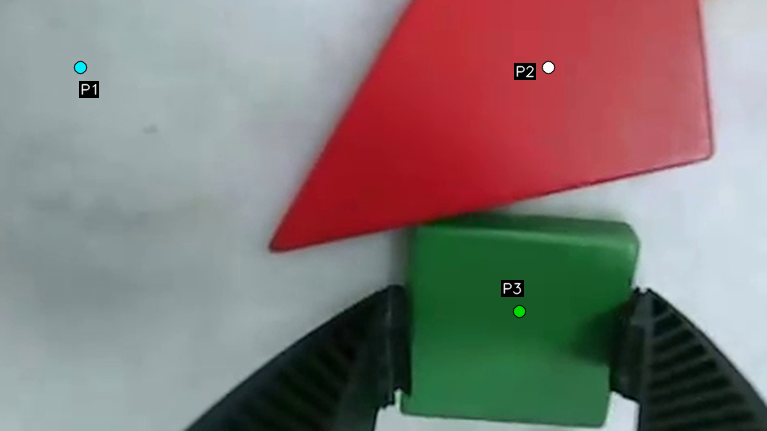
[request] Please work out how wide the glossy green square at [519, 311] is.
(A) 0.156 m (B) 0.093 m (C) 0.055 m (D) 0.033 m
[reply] (D)
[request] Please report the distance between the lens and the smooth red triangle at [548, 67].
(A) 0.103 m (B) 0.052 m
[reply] (A)
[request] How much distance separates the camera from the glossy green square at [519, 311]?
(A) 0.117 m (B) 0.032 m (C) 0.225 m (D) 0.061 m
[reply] (A)
